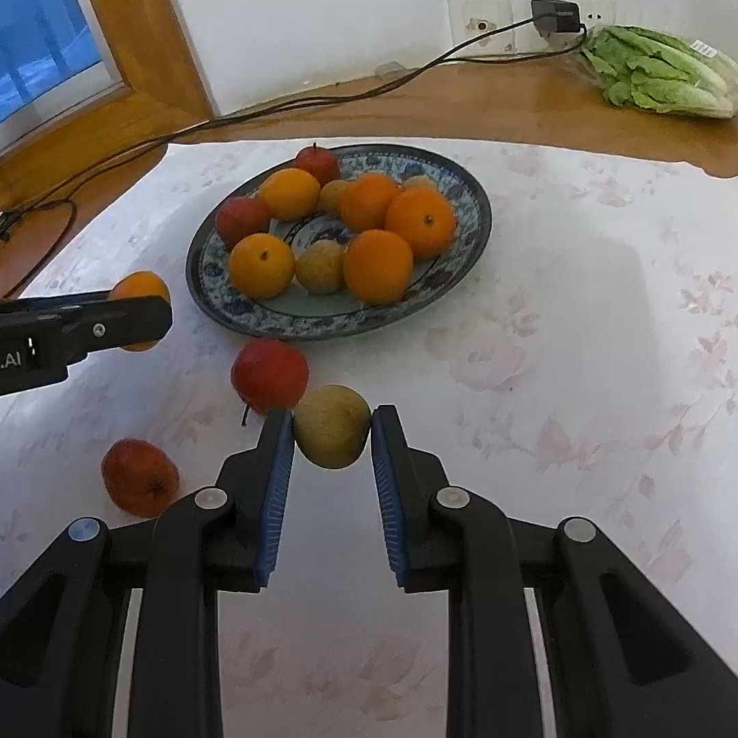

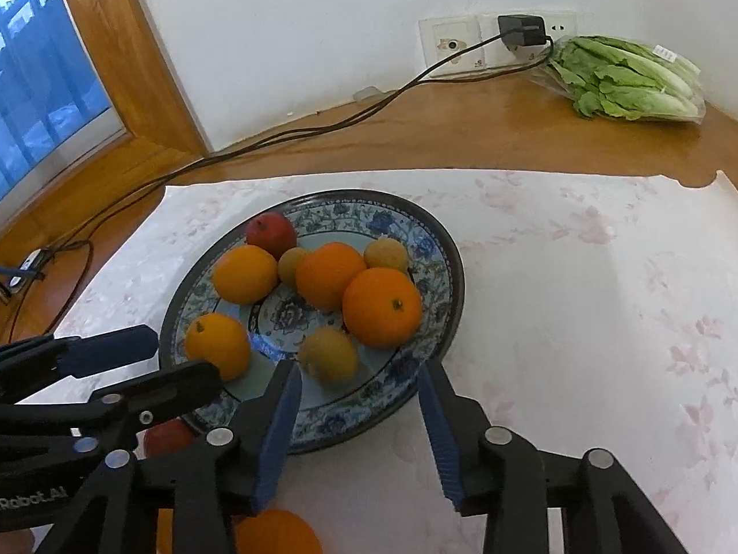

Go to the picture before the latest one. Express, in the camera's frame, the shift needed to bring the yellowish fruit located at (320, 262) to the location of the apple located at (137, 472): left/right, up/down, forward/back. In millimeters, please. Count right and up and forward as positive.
[-69, -85, -58]

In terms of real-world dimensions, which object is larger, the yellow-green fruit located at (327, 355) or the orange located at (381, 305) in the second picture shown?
orange

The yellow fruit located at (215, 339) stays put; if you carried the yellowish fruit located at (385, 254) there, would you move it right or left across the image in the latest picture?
left

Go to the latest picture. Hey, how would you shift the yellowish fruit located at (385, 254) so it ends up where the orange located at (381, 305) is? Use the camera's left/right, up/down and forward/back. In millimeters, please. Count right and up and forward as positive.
[-3, -24, -31]

